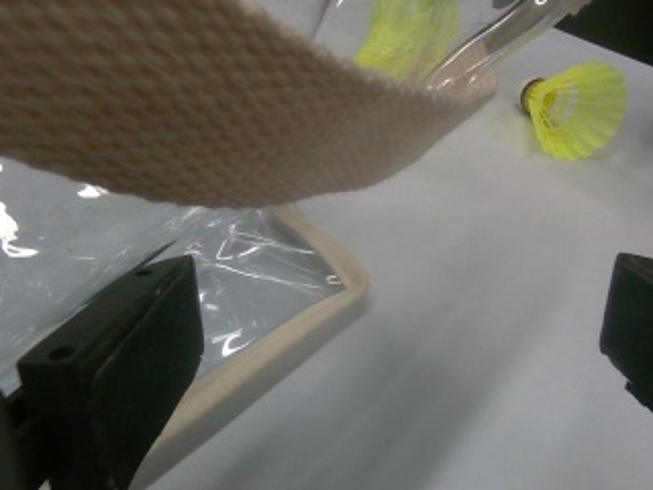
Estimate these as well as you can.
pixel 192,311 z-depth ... 86 mm.
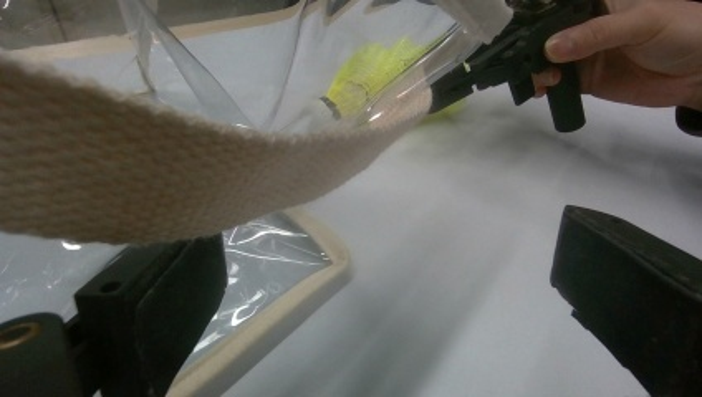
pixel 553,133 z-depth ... 327 mm.
